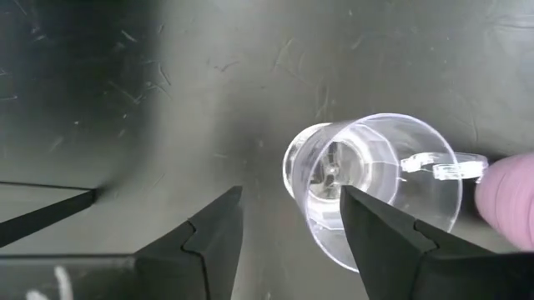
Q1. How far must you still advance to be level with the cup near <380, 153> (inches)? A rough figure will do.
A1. 3

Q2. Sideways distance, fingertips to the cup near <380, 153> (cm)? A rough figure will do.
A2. 7 to the right

